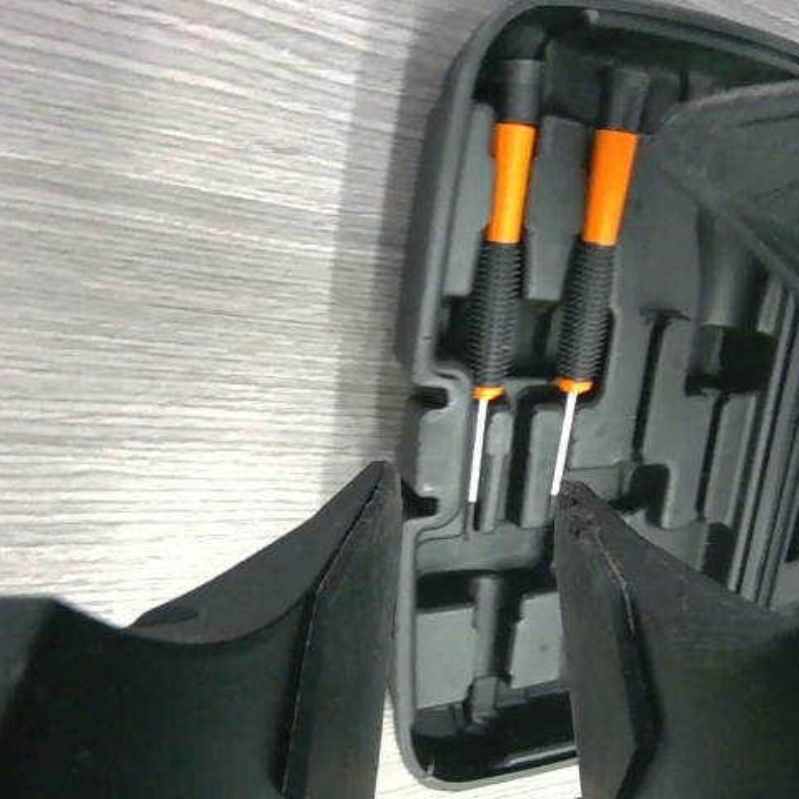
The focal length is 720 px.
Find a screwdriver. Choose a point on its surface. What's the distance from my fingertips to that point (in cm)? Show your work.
Where the fingertips would meet: pixel (475, 489), depth ≈ 14.9 cm
Screwdriver: pixel (625, 87), depth ≈ 20.4 cm
Ahead = object depth - fingertip depth = 20.4 - 14.9 = 5.5 cm
Right of the fingertips ≈ 4.1 cm
Down from the fingertips ≈ -10.7 cm
Distance = √(ahead² + right² + down²) = √(5.5² + 4.1² + (-10.7)²) = 12.7 cm
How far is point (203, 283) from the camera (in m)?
0.196
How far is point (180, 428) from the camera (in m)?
0.205
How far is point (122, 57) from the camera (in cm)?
17.4
